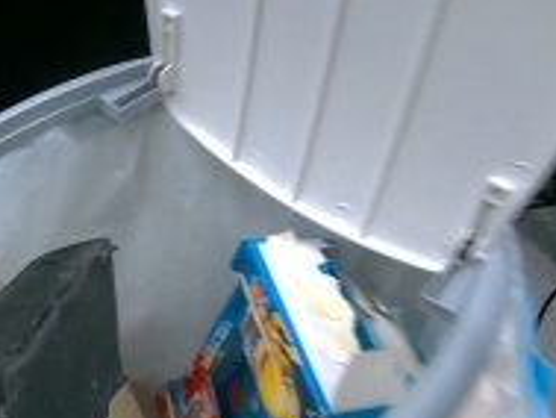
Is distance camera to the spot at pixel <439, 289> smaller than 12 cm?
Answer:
No.
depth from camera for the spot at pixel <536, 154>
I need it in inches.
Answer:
About 7.6 in.
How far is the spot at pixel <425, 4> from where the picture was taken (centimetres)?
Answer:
About 19.3 cm.
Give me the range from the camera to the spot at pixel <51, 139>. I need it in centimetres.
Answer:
About 25.5 cm.
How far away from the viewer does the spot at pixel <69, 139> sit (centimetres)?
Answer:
About 26.2 cm.
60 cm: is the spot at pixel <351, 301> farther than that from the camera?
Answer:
No.
